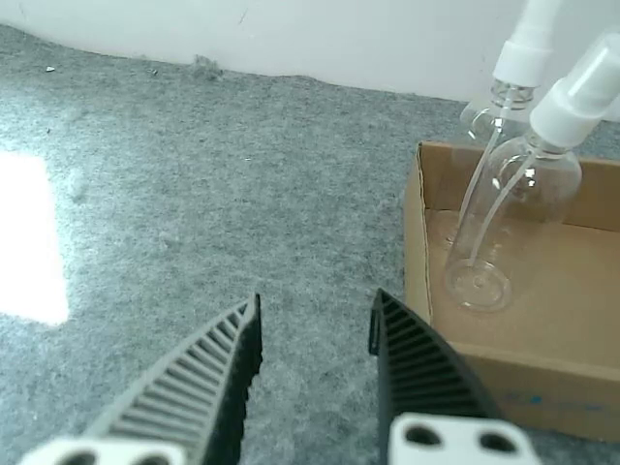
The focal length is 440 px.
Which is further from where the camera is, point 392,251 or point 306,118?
point 306,118

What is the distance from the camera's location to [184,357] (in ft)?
0.32

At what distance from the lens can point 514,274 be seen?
0.27 metres

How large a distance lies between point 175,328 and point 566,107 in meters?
0.21

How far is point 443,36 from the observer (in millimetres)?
398

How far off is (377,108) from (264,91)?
0.362ft

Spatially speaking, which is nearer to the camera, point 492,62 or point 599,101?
point 599,101

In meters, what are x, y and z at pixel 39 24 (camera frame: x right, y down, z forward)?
(-0.290, -0.226, 0.469)

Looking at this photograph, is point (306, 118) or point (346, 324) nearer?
point (346, 324)

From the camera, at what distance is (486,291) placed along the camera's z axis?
0.854 ft

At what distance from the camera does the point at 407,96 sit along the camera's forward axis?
434 mm

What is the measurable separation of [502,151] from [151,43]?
39.3cm

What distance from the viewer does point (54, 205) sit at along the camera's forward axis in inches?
11.92

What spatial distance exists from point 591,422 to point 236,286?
186 millimetres

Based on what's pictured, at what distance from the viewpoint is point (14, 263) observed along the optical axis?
0.871ft

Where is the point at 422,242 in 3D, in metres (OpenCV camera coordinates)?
(0.058, 0.004, 0.221)

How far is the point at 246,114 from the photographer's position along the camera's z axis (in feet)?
1.30

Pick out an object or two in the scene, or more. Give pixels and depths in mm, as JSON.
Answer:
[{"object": "box", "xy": [552, 300], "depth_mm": 257}]
